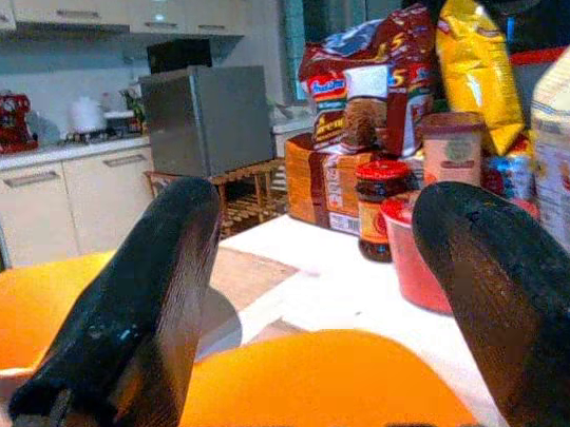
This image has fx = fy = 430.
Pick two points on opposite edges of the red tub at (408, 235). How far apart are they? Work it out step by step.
Physical size ≈ 11.3 cm
Opposite edges: (397, 195), (428, 309)
Size in pixels = sqrt((428 - 397)^2 + (309 - 195)^2) = 118 px
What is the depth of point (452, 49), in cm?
43.9
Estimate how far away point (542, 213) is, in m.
0.365
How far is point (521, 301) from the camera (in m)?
0.065
